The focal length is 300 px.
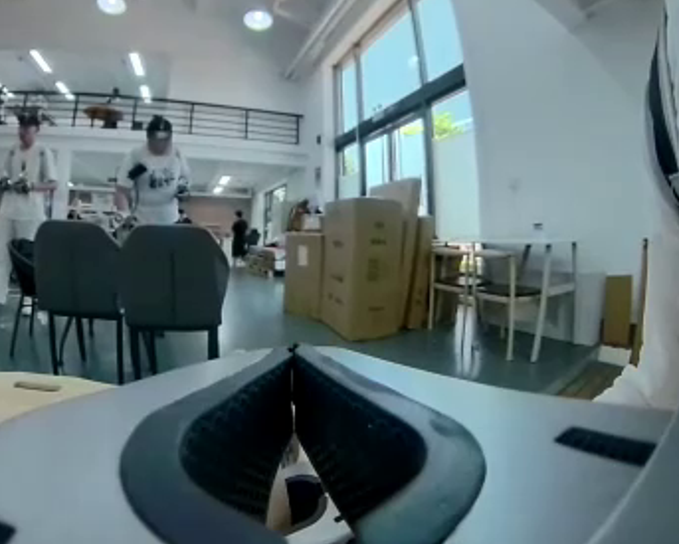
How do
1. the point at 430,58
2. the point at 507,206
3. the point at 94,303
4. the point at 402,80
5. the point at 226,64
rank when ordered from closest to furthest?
the point at 94,303 < the point at 507,206 < the point at 430,58 < the point at 402,80 < the point at 226,64

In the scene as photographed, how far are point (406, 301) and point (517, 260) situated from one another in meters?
0.985

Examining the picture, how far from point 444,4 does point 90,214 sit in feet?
22.885

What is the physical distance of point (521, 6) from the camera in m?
2.036

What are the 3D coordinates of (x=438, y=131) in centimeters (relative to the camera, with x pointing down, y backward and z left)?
(-185.8, -380.1, -142.3)

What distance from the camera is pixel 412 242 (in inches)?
104.96

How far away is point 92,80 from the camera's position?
452.6 centimetres

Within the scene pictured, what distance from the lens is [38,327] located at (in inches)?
63.67

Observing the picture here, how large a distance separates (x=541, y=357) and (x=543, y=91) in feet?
7.190

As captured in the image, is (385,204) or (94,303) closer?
(94,303)

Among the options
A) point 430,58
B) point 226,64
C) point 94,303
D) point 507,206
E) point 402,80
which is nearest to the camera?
point 94,303

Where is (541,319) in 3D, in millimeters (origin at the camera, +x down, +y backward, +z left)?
(353, -1885, -1317)

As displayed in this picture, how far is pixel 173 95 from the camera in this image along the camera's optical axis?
4.669 m

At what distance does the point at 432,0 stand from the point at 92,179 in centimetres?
704.9

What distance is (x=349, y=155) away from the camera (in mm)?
5746

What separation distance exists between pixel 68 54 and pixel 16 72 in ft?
6.509

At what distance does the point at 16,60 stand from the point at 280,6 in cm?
685.2

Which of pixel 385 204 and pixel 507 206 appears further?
pixel 507 206

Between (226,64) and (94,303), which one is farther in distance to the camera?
(226,64)

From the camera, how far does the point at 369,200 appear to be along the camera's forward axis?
2.264 meters

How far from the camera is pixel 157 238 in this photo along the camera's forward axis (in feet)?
2.964

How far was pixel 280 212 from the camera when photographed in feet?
19.689

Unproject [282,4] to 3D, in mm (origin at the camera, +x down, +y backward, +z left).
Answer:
(-4936, -4094, 887)
